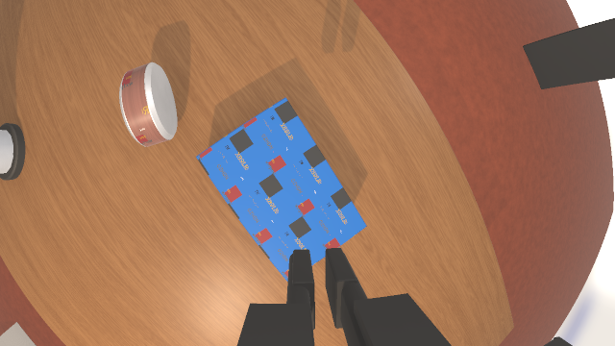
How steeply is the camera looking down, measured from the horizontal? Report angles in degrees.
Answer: 78°.
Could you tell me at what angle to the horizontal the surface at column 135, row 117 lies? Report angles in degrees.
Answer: 27°.
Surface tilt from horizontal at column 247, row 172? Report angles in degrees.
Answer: 0°.
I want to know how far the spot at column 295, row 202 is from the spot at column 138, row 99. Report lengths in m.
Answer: 0.178m.
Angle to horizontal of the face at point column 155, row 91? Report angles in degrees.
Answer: 89°.
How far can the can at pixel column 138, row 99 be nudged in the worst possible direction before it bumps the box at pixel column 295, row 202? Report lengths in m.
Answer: 0.038m.
